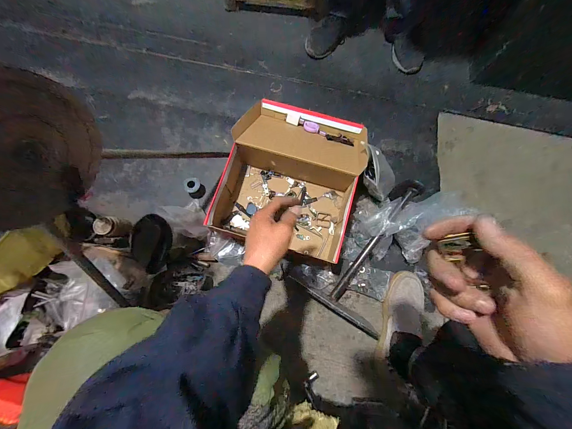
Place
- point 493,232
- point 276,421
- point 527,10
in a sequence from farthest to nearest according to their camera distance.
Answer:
point 527,10 > point 276,421 > point 493,232

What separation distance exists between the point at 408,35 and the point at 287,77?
16.02 inches

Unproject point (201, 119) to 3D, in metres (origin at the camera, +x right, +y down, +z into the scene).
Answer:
(-0.265, -0.296, 0.760)

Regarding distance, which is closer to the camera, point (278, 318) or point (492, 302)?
point (492, 302)

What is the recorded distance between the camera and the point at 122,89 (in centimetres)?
77.0

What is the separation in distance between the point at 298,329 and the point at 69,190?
690 millimetres

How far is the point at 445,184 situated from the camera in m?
0.750

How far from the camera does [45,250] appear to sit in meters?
0.555

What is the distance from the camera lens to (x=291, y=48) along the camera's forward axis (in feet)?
2.608

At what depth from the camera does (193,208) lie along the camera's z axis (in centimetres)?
68.2

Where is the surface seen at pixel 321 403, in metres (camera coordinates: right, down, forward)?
(0.089, 0.465, 0.597)

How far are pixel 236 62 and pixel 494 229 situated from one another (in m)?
0.846

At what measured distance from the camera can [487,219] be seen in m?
0.181

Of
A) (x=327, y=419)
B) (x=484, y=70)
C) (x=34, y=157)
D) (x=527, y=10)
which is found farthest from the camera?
(x=484, y=70)

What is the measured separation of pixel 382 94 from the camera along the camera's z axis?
78.9 centimetres

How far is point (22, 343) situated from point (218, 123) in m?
0.713

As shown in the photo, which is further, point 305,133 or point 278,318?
point 305,133

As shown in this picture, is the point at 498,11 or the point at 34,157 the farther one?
the point at 498,11

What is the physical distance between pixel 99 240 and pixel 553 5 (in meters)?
1.258

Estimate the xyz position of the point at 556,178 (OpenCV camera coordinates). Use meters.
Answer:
(0.847, -0.113, 0.759)

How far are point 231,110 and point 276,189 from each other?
29.9 centimetres

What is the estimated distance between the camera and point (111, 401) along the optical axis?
0.665 ft

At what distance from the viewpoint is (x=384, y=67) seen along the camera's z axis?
79.9cm
